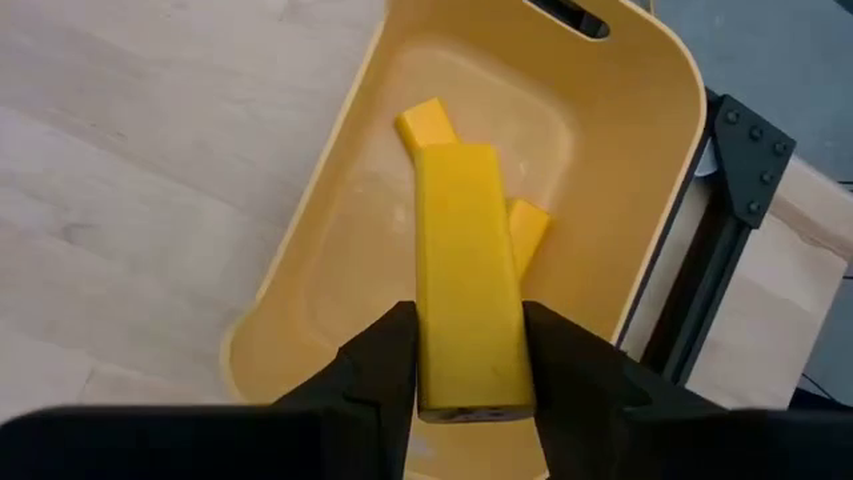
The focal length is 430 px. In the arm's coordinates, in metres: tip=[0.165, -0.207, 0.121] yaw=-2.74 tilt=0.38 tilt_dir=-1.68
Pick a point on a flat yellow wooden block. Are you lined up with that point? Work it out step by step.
Flat yellow wooden block: pixel (463, 272)
Where the gripper would land: (470, 316)
Gap right in the picture ≈ -0.005 m
Gap up in the picture ≈ 0.012 m
Picture right, in the arm's axes = (cos(yaw), sin(yaw)) = (cos(-2.74), sin(-2.74)) = (-0.920, -0.391)
Picture up, in the arm's axes = (-sin(yaw), cos(yaw)) = (0.391, -0.920)
Move = gap right × picture right + gap up × picture up = -0.005 × (-0.920, -0.391) + 0.012 × (0.391, -0.920) = (0.009, -0.009) m
New position = tip + move = (0.165, -0.207) + (0.009, -0.009) = (0.174, -0.216) m
Distance to move = √(0.009² + (-0.009)²) = 0.013 m
Lined up (within 0.02 m)? 0.013 < 0.02, so yes
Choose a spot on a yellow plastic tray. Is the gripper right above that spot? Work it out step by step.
Yellow plastic tray: pixel (640, 148)
Where the gripper would land: (470, 316)
Gap right in the picture ≈ 0.104 m
Gap up in the picture ≈ 0.060 m
Picture right, in the arm's axes = (cos(yaw), sin(yaw)) = (cos(-2.74), sin(-2.74)) = (-0.920, -0.391)
Picture up, in the arm's axes = (-sin(yaw), cos(yaw)) = (0.391, -0.920)
Move = gap right × picture right + gap up × picture up = 0.104 × (-0.920, -0.391) + 0.060 × (0.391, -0.920) = (-0.072, -0.096) m
New position = tip + move = (0.165, -0.207) + (-0.072, -0.096) = (0.093, -0.303) m
Distance to move = √((-0.072)² + (-0.096)²) = 0.120 m
Lined up (within 0.02 m)? 0.120 ≥ 0.02, so no
